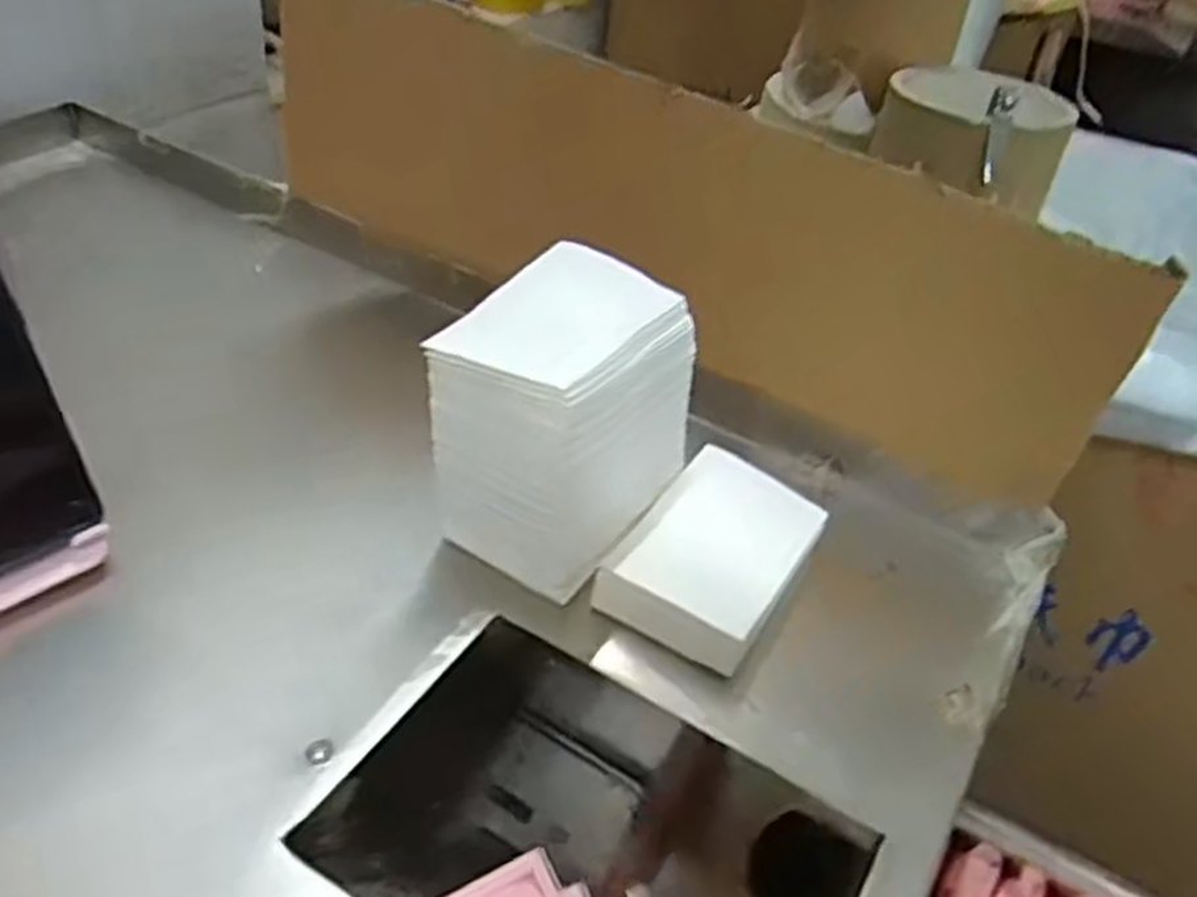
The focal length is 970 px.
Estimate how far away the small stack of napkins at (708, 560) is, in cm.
43.0
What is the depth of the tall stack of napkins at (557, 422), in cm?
42.6
